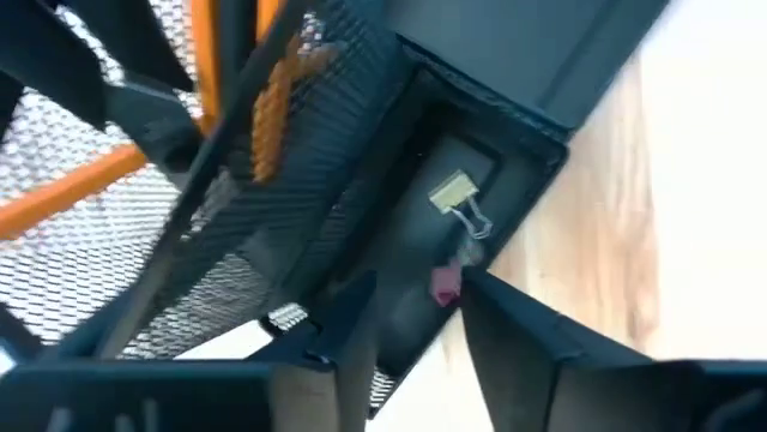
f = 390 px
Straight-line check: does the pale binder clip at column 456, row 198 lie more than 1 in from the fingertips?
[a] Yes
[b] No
[a]
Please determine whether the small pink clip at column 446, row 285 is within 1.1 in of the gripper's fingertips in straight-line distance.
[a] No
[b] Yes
[a]
